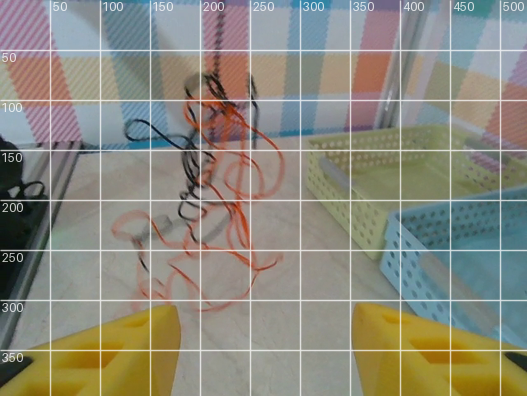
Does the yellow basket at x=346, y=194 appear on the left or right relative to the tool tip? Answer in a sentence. The yellow basket at x=346, y=194 is positioned to the gripper's right.
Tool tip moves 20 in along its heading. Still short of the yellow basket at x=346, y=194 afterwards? no
